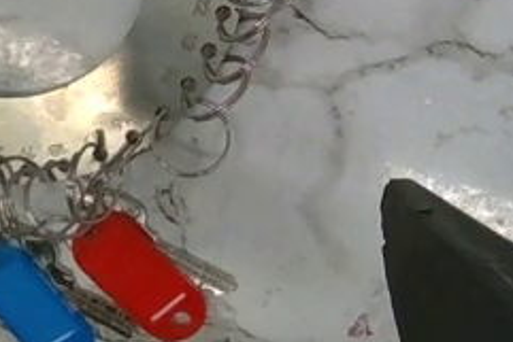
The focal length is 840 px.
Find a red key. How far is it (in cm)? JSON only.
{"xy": [118, 255], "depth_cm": 25.0}
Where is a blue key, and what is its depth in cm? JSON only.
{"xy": [9, 279], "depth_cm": 25.7}
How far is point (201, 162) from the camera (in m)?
0.246
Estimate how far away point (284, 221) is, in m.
0.248
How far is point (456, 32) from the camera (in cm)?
22.9
